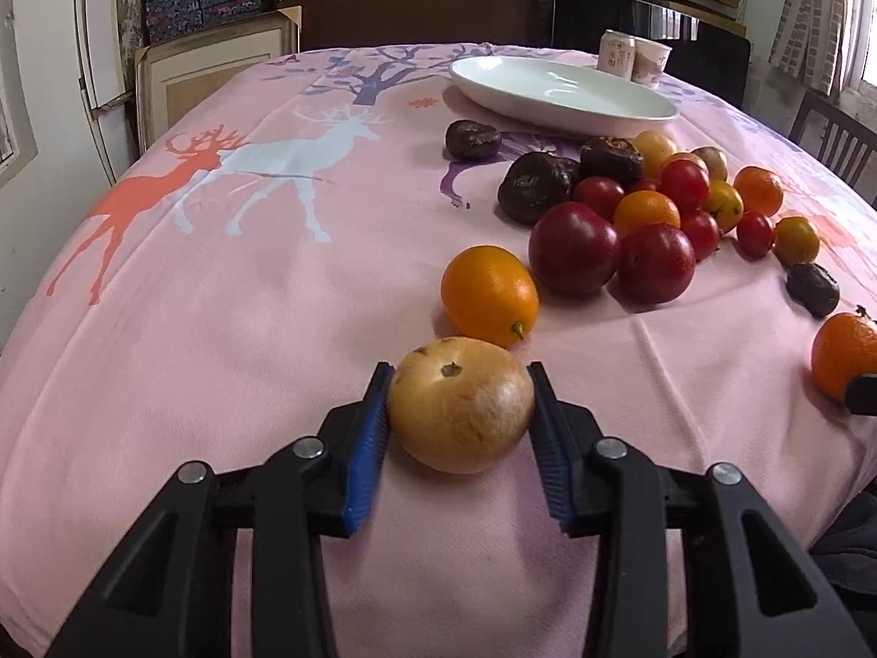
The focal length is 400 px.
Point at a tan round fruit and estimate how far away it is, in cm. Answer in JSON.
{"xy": [462, 403], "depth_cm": 9.4}
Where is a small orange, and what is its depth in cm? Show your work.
Position in the image: (490, 294)
Edges: (441, 279), (539, 309)
Size in pixels = √((539 − 441)² + (309 − 279)²) = 102 px
Real size ≈ 3.7 cm
Distance = focal length × real size ÷ size in pixels = 400 × 3.7 ÷ 102 = 14.5 cm
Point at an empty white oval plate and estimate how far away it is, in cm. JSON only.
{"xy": [561, 88], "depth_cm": 45.8}
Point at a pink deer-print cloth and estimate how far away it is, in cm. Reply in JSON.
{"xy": [239, 252], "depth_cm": 17.5}
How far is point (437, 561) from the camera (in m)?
0.084
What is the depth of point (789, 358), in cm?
12.7
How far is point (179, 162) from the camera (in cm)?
25.5
